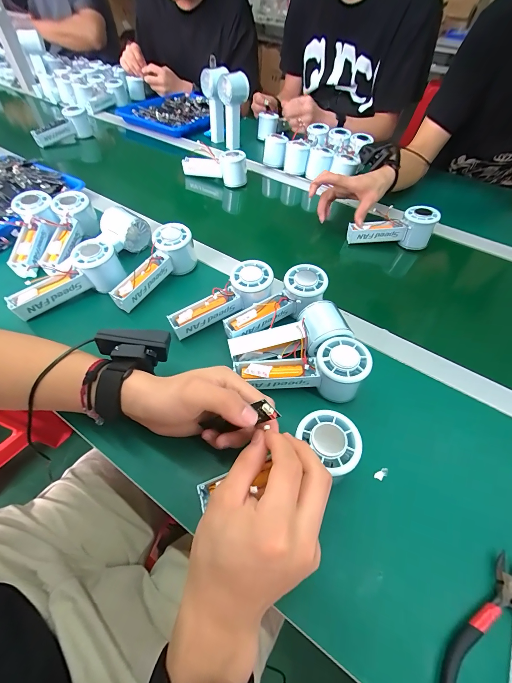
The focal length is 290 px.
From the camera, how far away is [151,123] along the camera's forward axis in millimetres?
837

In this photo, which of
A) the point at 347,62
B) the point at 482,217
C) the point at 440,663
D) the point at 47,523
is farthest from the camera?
the point at 347,62

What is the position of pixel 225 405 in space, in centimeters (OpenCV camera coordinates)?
(-2.4, 5.1, 22.9)

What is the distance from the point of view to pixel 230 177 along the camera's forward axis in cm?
65.2

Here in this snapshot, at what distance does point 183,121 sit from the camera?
2.752ft

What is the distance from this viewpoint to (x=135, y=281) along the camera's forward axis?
0.41m

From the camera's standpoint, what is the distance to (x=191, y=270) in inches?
18.63

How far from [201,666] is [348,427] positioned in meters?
0.19

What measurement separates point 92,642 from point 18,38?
1.54m

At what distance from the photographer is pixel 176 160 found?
152.4cm

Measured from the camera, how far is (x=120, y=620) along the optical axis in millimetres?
317

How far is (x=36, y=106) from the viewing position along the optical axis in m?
1.04

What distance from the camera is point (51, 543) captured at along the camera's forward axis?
0.37 m

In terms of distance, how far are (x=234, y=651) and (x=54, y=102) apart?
1.44 m

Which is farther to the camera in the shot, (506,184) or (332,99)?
(332,99)

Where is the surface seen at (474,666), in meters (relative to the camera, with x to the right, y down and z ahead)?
(0.164, 0.243, 0.214)

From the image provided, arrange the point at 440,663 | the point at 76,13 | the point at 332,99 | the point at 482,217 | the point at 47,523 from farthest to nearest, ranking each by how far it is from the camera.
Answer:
the point at 76,13
the point at 332,99
the point at 482,217
the point at 47,523
the point at 440,663

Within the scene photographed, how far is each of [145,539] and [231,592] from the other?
0.34 m

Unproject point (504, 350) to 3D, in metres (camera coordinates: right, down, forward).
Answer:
(0.615, 0.022, 0.704)

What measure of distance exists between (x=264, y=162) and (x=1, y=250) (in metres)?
0.60

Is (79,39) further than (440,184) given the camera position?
Yes

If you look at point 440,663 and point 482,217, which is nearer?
point 440,663

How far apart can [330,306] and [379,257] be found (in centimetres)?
27.6
